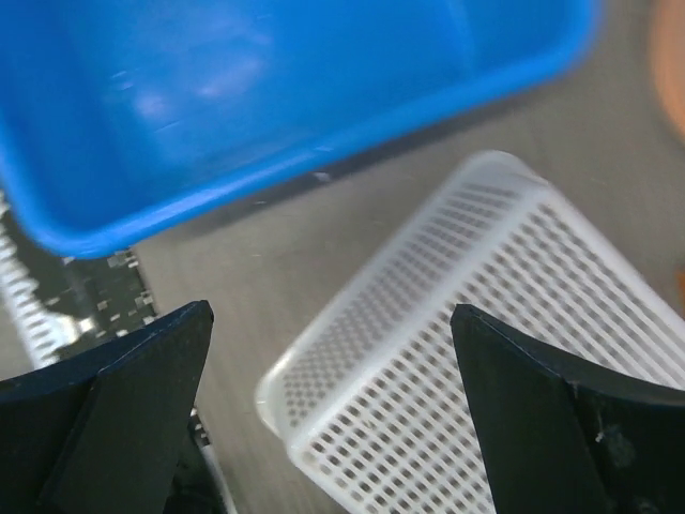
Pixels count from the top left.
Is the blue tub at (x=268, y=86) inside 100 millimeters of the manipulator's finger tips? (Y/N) N
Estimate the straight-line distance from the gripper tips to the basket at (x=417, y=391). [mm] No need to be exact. 164 millimeters
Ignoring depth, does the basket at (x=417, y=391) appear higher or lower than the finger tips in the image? lower
